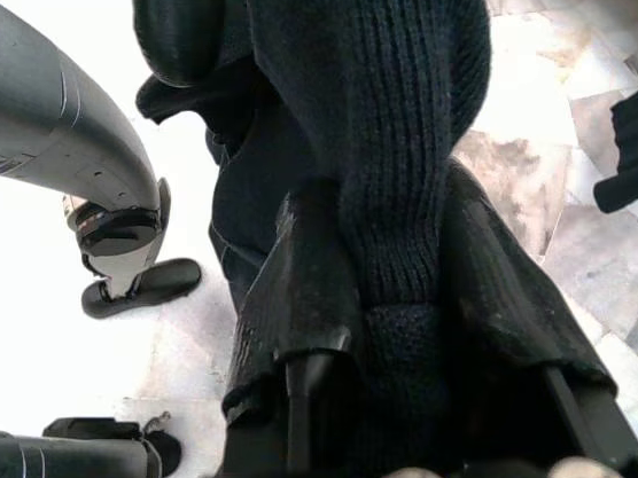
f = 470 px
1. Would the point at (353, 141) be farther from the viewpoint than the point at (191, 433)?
no
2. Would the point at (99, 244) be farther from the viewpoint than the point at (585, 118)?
no
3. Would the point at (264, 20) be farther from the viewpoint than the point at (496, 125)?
no
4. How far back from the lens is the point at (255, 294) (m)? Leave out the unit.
0.064
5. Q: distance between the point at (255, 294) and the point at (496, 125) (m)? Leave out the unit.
1.048
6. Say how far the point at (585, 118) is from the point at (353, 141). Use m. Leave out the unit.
1.184
